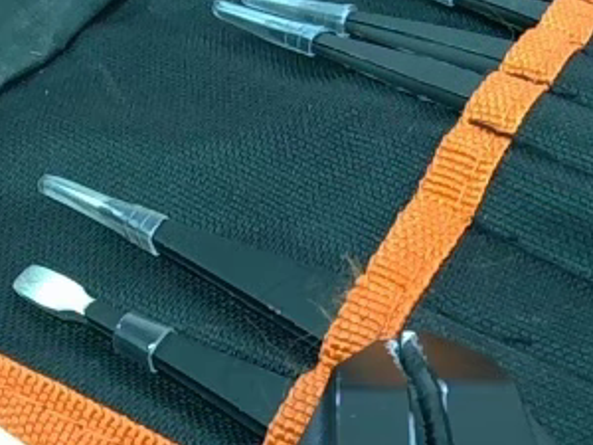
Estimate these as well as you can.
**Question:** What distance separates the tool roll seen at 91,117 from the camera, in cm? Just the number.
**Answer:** 14.9

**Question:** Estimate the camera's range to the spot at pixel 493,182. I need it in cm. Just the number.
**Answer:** 12.5

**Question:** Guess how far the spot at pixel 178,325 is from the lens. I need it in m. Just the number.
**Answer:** 0.117

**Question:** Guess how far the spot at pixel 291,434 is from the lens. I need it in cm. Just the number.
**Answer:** 10.1

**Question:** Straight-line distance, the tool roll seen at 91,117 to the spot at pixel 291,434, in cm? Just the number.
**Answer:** 7.7

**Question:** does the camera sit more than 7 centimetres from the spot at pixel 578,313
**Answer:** Yes

